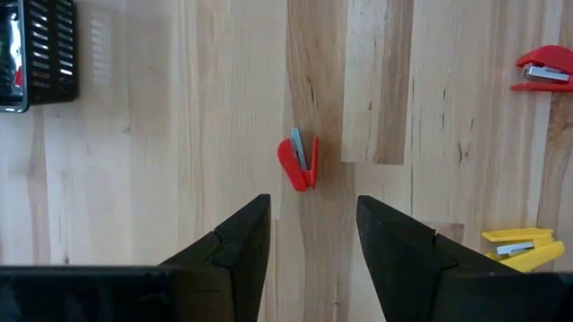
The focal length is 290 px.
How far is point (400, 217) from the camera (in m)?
0.084
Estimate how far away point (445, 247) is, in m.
0.066
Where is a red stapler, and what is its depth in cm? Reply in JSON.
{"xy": [301, 174], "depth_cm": 20.3}
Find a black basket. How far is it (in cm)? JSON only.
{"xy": [38, 56], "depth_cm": 20.7}
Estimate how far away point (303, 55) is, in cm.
21.2
